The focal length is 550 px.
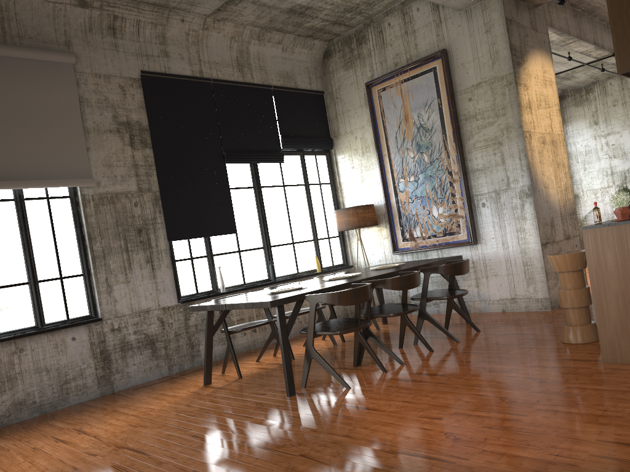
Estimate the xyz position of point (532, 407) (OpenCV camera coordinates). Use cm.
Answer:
(165, 117, 415)

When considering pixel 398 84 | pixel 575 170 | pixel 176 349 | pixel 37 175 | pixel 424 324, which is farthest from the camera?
pixel 575 170

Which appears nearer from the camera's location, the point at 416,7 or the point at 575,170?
the point at 416,7

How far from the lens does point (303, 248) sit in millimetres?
9880

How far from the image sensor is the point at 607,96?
56.2ft

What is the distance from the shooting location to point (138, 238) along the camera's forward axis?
7.63 metres

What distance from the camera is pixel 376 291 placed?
10.00 metres

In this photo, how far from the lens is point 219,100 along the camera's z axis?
884 centimetres

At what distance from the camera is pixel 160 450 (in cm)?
454

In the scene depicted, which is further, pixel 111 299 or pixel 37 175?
pixel 111 299

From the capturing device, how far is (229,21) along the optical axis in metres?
8.73

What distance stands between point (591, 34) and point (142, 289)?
33.4 ft

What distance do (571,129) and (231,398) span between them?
53.7 feet

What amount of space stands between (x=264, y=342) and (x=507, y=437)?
571cm

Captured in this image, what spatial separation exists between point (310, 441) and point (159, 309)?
421 centimetres

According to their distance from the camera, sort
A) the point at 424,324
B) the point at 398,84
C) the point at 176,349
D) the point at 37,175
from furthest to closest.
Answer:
the point at 398,84, the point at 424,324, the point at 176,349, the point at 37,175

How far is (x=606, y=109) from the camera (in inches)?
677

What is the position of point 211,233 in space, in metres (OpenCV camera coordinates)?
(-1.61, -0.31, 8.48)

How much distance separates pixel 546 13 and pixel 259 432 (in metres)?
8.95

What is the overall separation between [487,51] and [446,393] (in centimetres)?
556

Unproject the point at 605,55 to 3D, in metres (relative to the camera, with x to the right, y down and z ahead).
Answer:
(6.47, -4.43, 12.16)

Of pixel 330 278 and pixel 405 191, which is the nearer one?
pixel 330 278

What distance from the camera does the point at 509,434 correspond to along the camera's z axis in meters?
3.70
